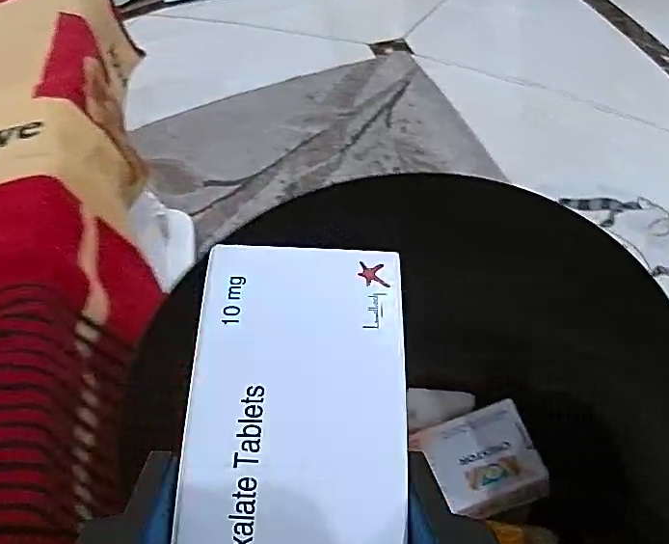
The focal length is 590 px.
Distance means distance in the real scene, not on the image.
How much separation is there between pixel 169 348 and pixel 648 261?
55.3cm

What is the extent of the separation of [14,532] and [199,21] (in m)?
1.556

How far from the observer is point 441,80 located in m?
1.141

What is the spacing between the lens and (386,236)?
262mm

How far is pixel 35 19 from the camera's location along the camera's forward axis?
413 mm

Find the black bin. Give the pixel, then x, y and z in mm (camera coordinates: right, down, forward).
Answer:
[608, 311], at (112, 14, 224)

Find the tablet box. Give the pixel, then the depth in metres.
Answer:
(290, 542), 0.096 metres

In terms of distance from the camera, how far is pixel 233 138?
1.097 meters

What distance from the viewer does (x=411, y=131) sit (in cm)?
104.0

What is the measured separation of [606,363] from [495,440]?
3.50 inches

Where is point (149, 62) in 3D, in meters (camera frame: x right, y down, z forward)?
(-0.446, -0.529, 1.367)

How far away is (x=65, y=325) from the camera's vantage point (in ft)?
0.733

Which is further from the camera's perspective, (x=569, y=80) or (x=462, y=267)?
(x=569, y=80)

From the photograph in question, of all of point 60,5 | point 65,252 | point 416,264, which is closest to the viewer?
point 65,252

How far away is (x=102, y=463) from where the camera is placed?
206 millimetres

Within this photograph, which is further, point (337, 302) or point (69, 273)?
point (69, 273)

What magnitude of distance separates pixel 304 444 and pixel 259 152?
986 mm

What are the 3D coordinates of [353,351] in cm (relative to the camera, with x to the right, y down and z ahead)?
(0.4, 1.6, 11.9)

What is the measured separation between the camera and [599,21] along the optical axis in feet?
4.164
